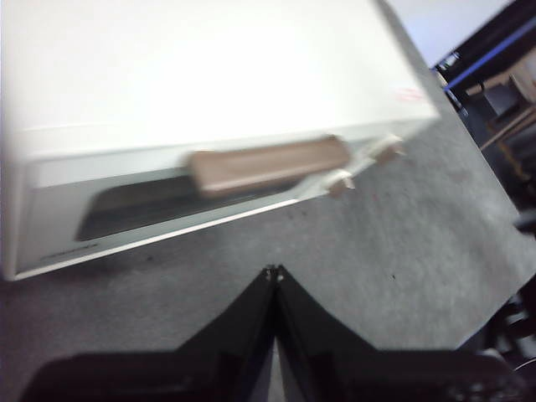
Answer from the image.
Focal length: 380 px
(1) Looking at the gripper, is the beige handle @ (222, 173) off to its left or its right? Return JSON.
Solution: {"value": "left"}
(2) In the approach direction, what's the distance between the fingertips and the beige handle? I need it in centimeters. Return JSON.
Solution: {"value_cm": 9.6}
